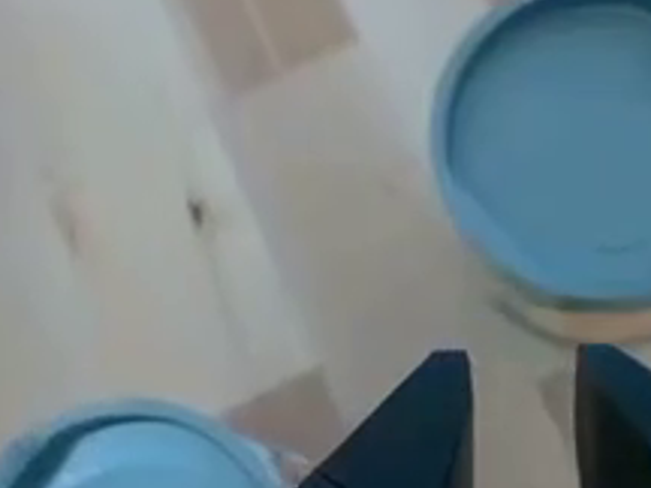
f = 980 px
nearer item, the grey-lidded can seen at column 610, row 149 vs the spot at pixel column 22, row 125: the grey-lidded can seen at column 610, row 149
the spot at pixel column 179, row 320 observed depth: 0.24 m
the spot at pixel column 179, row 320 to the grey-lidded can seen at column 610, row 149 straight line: 0.11 m
